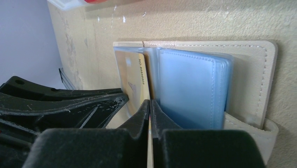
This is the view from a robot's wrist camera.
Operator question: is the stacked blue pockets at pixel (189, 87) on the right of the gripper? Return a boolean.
true

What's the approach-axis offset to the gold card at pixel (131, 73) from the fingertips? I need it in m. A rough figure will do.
0.03 m forward.

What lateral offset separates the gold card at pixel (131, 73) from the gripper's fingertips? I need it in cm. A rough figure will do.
Roughly 2 cm left for the gold card at pixel (131, 73).

